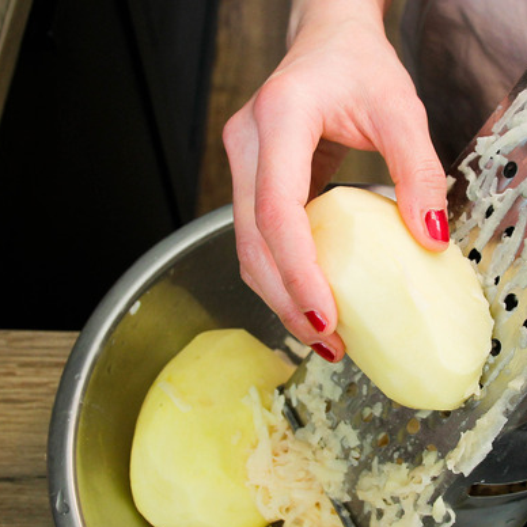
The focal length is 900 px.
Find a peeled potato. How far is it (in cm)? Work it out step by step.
Location: (400, 300)
Opposite edges: (329, 192), (465, 398)
Span in the image = sqrt((465 - 329)^2 + (398 - 192)^2) = 247 px
True span: about 9.3 cm
Depth = focal length * true span / span in the image = 900 * 9.3 / 247 = 33.9 cm
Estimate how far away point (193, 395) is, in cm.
43.1
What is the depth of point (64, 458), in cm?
37.9
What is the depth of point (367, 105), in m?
0.371
